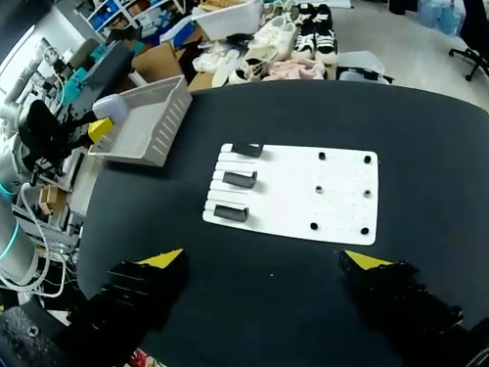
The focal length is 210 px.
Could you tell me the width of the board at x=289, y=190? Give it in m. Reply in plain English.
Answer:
The board at x=289, y=190 measures 0.159 meters across.
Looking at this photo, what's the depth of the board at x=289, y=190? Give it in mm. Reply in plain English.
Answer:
The board at x=289, y=190 is at a depth of 342 millimeters.
